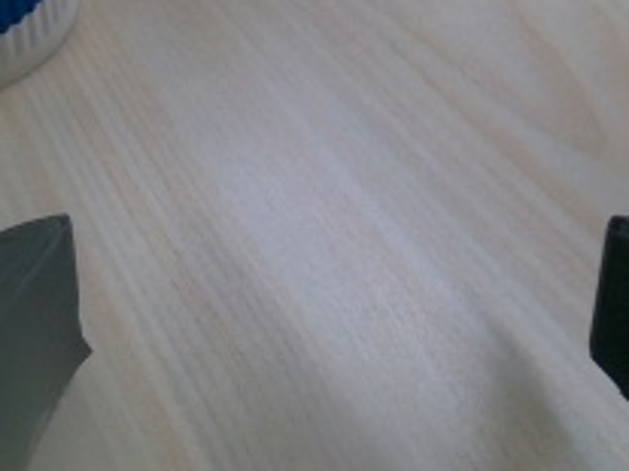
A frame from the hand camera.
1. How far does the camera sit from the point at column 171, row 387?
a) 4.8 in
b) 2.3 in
a
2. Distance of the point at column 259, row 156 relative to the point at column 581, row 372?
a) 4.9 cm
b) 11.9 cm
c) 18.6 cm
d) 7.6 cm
d
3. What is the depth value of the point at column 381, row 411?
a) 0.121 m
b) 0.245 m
a
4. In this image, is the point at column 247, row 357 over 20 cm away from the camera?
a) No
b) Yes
a
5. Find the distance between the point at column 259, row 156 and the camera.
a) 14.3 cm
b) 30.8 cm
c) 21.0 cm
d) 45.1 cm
a
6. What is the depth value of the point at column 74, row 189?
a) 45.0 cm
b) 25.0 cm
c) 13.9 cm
c
